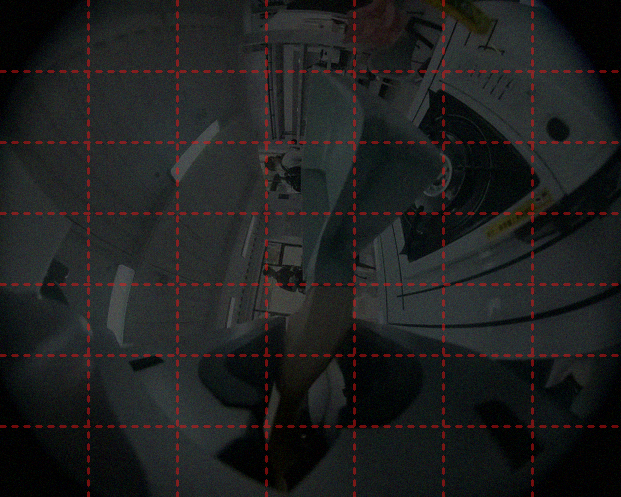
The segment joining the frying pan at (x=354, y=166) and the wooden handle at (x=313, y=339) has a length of 0.09 m.
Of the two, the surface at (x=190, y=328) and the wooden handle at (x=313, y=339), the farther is the surface at (x=190, y=328).
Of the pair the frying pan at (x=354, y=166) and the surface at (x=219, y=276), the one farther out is the surface at (x=219, y=276).
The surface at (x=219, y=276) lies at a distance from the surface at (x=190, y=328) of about 1.17 m.
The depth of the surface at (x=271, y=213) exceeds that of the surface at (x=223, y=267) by 2.25 m.
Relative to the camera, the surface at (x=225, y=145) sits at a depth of 2.28 m.
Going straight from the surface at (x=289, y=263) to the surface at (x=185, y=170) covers 4.11 m.
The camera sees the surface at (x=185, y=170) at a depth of 1.27 m.
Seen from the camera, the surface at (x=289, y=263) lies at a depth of 5.03 m.
